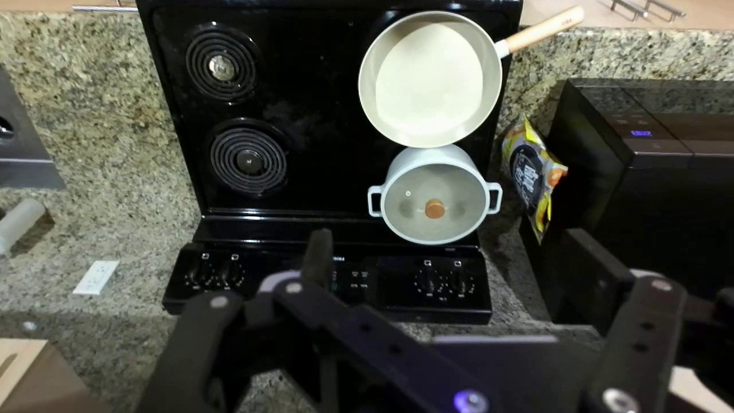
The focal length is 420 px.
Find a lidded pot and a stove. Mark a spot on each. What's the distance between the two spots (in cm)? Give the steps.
Lidded pot: pixel (408, 178), depth ≈ 96.1 cm
Stove: pixel (309, 74), depth ≈ 90.0 cm
Gap across the image ≈ 30.5 cm
Depth gap = 96.1 − 90.0 = 6.1 cm
Total distance = √(gap across the image² + depth gap²) = √(30.5² + 6.1²) = 31.1 cm
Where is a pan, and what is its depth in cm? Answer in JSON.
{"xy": [429, 80], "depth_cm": 88.9}
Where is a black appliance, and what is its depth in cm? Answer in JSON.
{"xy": [659, 201], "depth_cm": 74.4}
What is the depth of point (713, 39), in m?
0.888
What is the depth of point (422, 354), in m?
0.084
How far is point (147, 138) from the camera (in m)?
1.059
